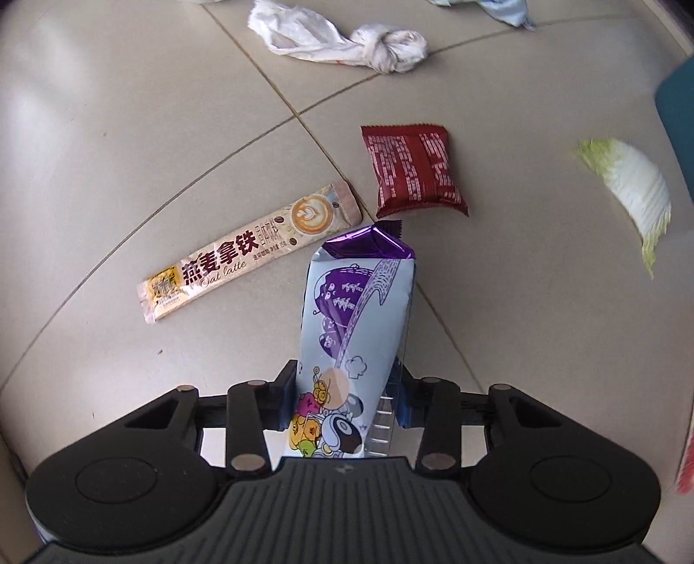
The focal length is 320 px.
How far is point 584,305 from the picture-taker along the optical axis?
0.203 metres

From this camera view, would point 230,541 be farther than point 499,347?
No

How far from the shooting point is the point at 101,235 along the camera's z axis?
190 mm

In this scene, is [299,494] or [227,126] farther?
[227,126]

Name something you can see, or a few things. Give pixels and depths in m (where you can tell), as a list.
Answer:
- knotted white cloth (334, 49): 0.181 m
- dark red packet (412, 168): 0.182 m
- light blue crumpled wrapper (508, 9)
- oat latte sachet (247, 255): 0.186 m
- cabbage leaf (629, 191): 0.195 m

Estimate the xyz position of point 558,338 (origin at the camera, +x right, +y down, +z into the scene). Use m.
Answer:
(0.142, 0.029, 0.201)

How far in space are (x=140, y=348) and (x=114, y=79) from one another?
0.233m

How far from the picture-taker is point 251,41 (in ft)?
0.644

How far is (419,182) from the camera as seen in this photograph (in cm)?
18.0

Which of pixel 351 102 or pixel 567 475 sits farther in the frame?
pixel 351 102

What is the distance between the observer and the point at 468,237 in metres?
0.199

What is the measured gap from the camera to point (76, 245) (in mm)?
189

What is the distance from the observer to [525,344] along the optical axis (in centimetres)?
20.0

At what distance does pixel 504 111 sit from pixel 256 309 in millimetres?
222

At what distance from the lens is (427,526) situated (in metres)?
0.046

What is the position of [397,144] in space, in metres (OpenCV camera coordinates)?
(0.027, -0.092, 0.190)

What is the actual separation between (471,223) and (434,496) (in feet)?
0.585

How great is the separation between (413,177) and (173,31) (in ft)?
0.829
